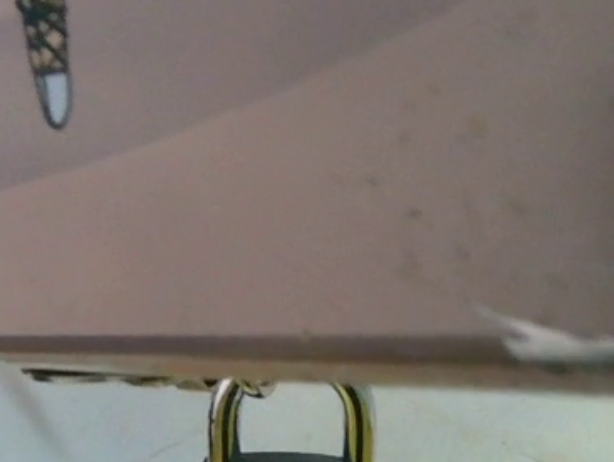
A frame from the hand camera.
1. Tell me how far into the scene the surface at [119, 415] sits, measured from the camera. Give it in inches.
7.5 inches
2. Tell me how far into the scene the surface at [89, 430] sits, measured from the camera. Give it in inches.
7.9 inches
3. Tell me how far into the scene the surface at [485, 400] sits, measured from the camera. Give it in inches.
4.8 inches
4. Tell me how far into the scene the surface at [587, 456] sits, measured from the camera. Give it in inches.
4.3 inches
